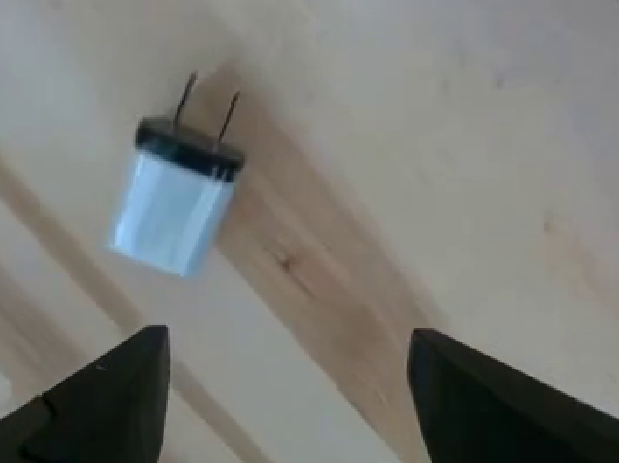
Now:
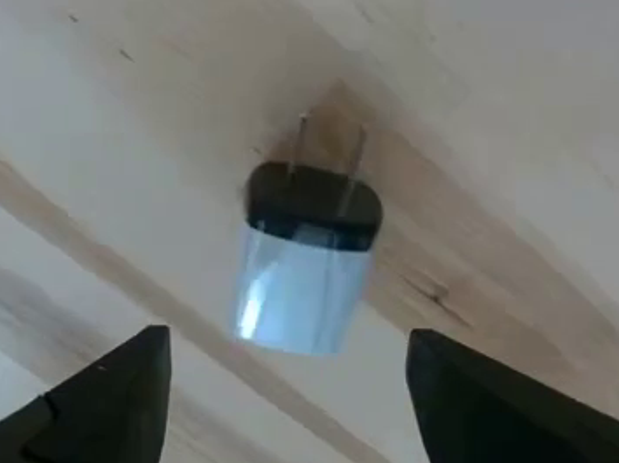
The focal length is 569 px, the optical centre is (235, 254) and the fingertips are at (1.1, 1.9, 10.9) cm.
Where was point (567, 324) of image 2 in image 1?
[390, 304]
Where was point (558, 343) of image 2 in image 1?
[384, 323]
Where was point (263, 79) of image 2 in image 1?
[164, 45]
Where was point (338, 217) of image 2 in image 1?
[211, 152]
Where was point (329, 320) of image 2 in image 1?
[189, 240]
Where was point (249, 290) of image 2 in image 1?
[128, 203]
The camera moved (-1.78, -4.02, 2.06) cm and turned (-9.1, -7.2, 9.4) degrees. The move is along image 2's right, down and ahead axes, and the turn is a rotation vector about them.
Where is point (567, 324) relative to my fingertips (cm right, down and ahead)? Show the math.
Match in image 1: (390, 304)
Lens distortion: small
Without the rotation = (390, 304) rotated by (9.1, 7.2, -9.4) degrees = (469, 181)
Disparity in y = 181 - 324 = -143 px
Pixels from centre = 181 - 254 = -73 px
Depth = (focal length * move down - pixels from centre * move ahead) / disparity = (569 * (-4.02) - (-73) * 2.06) / (-143) = (-2287.38 - (-150.38)) / (-143) = -2137 / (-143) = 14.9 cm
Right of the camera = (x - centre x) * depth / focal length = (567 - 235) * 14.9 / 569 = 8.7 cm
Down from the camera = (y - centre y) * depth / focal length = (324 - 254) * 14.9 / 569 = 1.8 cm
Offset = (right, down, depth) - fingertips = (8.7, 1.8, 14.9) - (1.1, 1.9, 10.9) = (7.6, -0.1, 4.0) cm
Between the fingers? no
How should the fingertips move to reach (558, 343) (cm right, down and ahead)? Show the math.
Match in image 1: (384, 323)
Lens distortion: small
Without the rotation = (384, 323) rotated by (9.1, 7.2, -9.4) degrees = (465, 201)
Disparity in y = 201 - 343 = -142 px
Pixels from centre = 201 - 254 = -53 px
Depth = (focal length * move down - pixels from centre * move ahead) / disparity = (569 * (-4.02) - (-53) * 2.06) / (-142) = (-2287.38 - (-109.18)) / (-142) = -2178.2 / (-142) = 15.3 cm
Right of the camera = (x - centre x) * depth / focal length = (558 - 235) * 15.3 / 569 = 8.7 cm
Down from the camera = (y - centre y) * depth / focal length = (343 - 254) * 15.3 / 569 = 2.4 cm
Offset = (right, down, depth) - fingertips = (8.7, 2.4, 15.3) - (1.1, 1.9, 10.9) = (7.6, 0.5, 4.4) cm
Between the fingers? no
